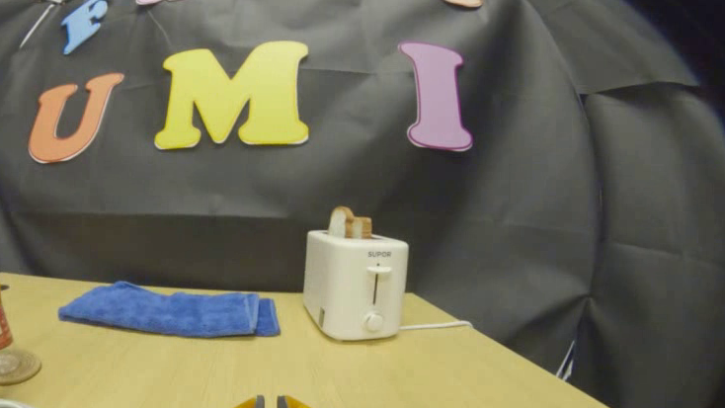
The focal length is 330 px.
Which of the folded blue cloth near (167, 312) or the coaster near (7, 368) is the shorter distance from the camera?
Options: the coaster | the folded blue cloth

the coaster

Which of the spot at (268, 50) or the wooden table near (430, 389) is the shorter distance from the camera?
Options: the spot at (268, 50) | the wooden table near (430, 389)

the wooden table near (430, 389)

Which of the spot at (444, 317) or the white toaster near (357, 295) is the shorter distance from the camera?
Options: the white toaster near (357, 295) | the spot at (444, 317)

the white toaster near (357, 295)

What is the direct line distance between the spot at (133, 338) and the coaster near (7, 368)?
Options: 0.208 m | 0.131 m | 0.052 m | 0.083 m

0.208 m

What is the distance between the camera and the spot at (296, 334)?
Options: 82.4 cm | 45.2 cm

45.2 cm

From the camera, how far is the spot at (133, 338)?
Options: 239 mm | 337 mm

337 mm

